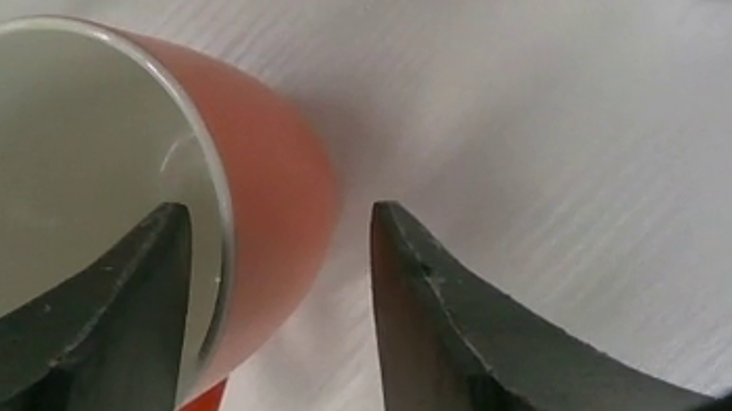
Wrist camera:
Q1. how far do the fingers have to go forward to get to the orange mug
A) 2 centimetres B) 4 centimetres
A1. B

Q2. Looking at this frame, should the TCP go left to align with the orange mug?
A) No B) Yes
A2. B

